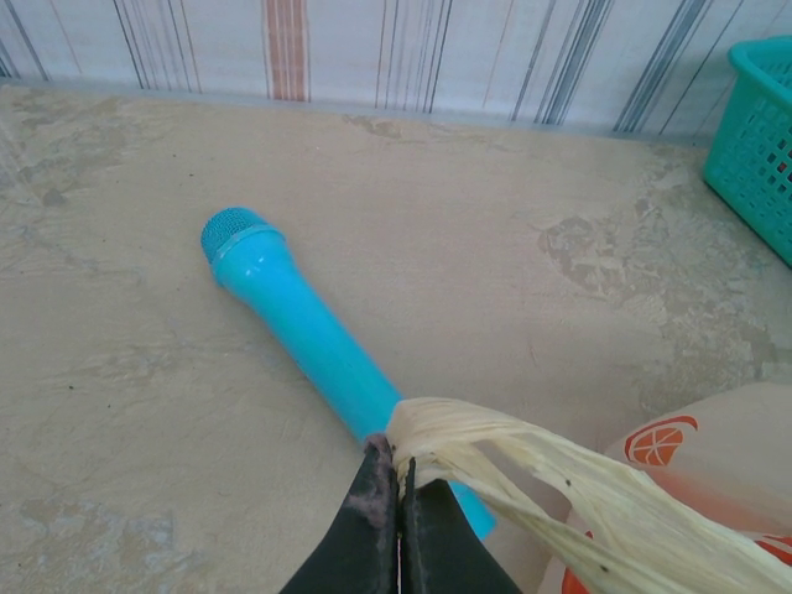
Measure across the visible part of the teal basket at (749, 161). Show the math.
Actual size ≈ 14.2 cm
Edges: (748, 41), (748, 224)
Size in pixels = 224 - 41 = 183 px
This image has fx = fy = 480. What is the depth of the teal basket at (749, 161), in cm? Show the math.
Depth = focal length * actual size / size in pixels = 480 * 14.2 / 183 = 37.2 cm
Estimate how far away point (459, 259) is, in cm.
35.1
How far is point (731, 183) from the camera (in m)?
0.40
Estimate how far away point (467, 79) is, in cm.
46.3
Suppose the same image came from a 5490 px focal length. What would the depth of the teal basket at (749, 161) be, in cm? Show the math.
Depth = focal length * actual size / size in pixels = 5490 * 14.2 / 183 = 426.0 cm
